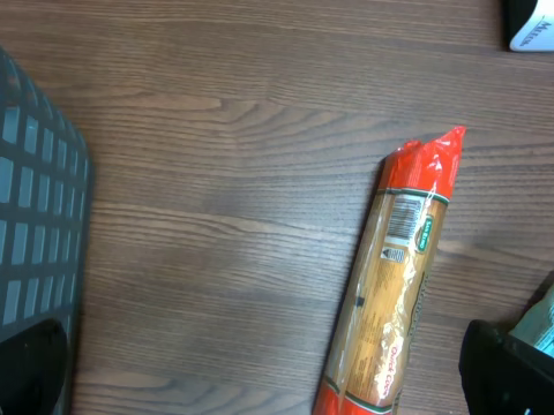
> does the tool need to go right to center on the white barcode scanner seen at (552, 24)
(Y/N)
Y
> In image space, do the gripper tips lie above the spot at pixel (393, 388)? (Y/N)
Y
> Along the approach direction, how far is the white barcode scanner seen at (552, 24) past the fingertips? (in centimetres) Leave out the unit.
32.5
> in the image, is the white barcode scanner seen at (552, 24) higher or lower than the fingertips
higher
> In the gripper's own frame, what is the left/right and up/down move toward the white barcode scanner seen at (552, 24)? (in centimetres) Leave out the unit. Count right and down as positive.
(28.1, -7.4)
